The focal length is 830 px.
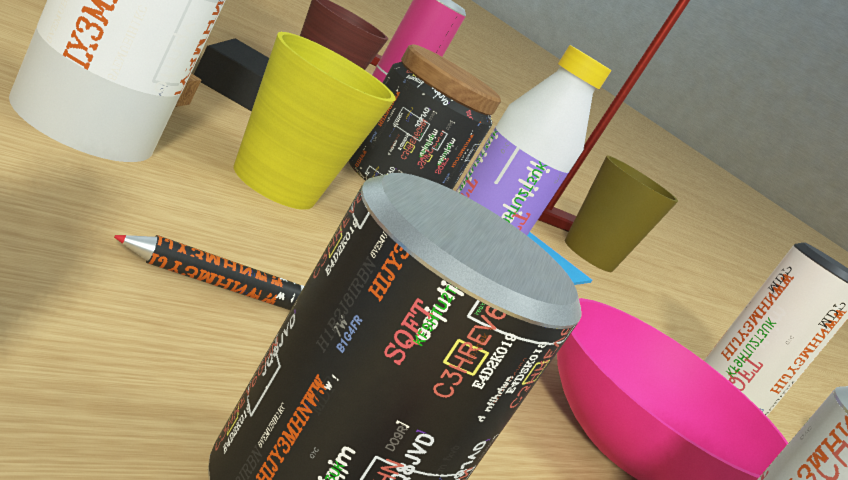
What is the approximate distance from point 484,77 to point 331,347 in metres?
1.524

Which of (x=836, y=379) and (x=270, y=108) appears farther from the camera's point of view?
(x=836, y=379)

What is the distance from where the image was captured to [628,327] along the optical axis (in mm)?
506

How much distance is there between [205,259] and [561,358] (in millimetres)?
189

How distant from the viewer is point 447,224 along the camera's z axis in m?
0.232

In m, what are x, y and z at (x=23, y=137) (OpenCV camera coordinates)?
(-0.190, -0.049, 0.392)

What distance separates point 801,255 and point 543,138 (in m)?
0.184

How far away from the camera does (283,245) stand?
0.443 metres

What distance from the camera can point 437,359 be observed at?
0.698 feet

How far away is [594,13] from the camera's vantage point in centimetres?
438.1

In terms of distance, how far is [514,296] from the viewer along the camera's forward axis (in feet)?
0.693

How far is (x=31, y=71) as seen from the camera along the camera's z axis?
1.329ft

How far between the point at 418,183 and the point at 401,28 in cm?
59.0

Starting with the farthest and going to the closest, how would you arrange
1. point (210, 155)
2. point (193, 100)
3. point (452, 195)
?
point (193, 100)
point (210, 155)
point (452, 195)

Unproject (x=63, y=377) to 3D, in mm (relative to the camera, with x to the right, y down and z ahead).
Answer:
(-115, 44, 264)

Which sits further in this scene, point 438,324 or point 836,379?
point 836,379

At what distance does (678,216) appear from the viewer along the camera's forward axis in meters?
1.420

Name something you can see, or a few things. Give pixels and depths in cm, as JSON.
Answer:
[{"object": "jar", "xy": [428, 121], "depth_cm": 59.8}, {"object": "bottle", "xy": [536, 143], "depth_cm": 49.5}]
